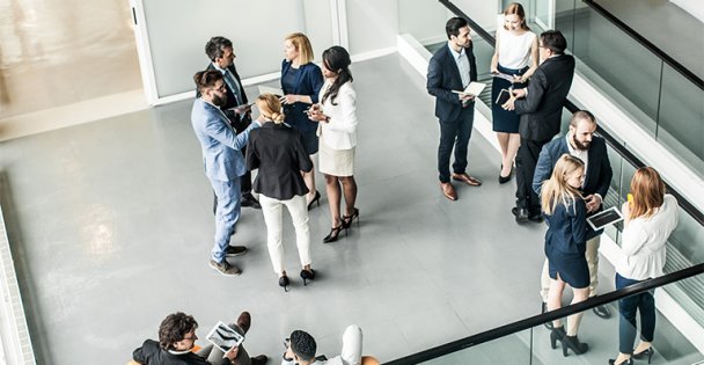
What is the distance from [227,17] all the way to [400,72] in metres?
1.94

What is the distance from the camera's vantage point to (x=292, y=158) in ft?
26.6

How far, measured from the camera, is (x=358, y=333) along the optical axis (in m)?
6.67

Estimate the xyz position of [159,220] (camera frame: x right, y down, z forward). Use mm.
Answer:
(-1722, 341, 9844)

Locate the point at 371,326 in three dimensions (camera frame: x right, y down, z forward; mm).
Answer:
(145, 1092, 8383)

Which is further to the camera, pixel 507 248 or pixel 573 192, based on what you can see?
pixel 507 248

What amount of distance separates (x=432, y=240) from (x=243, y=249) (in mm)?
1595

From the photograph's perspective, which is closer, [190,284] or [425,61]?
[190,284]

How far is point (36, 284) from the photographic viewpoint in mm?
9188

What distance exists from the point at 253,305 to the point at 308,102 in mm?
1693

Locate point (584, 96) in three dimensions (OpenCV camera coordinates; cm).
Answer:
(233, -86, 1105)

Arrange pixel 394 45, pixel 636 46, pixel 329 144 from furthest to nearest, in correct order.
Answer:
pixel 394 45, pixel 636 46, pixel 329 144

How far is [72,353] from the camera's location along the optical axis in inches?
329

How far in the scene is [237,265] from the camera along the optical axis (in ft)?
30.0

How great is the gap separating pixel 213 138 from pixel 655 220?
3.40m

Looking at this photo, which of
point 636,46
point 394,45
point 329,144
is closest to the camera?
point 329,144

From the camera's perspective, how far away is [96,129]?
11383 mm

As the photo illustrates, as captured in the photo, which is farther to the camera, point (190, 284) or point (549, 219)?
point (190, 284)

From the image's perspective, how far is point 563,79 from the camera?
8.63m

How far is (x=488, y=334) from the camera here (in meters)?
6.69

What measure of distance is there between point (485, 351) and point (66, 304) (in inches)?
150

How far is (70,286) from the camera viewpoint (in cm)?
913

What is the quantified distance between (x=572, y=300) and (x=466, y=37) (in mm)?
2311
